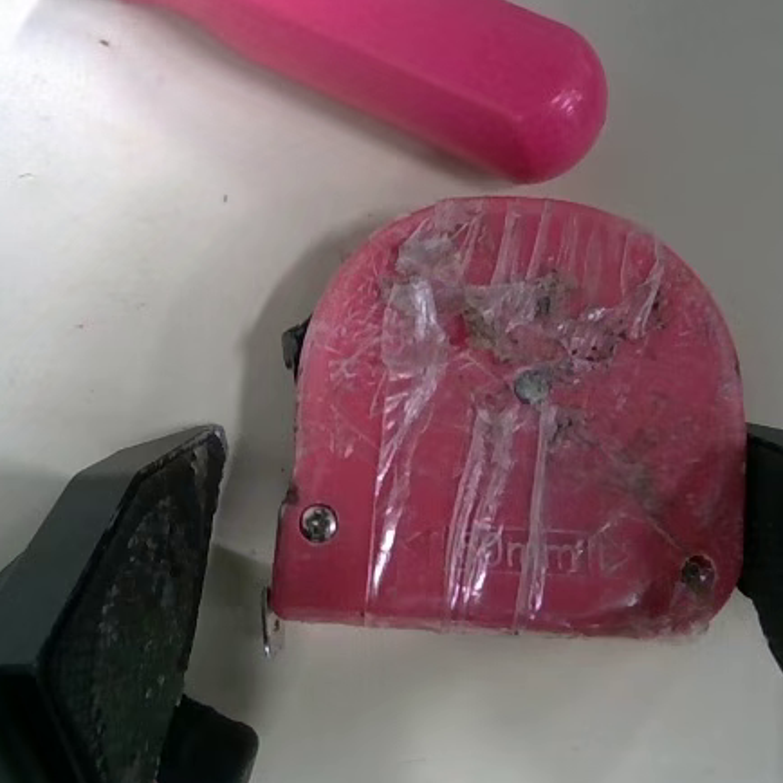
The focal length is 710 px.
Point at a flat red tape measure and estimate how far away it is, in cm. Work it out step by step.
Pixel: (516, 412)
Edges: (296, 404), (745, 425)
Apparent span = sqrt((745 - 296)**2 + (425 - 404)**2) = 449 px
True span ~ 5.5 cm
Distance from the camera = focal length * true span / apparent span = 710 * 5.5 / 449 = 8.7 cm
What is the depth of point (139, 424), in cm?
10.1
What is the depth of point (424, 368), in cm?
8.6
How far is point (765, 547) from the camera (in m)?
0.086
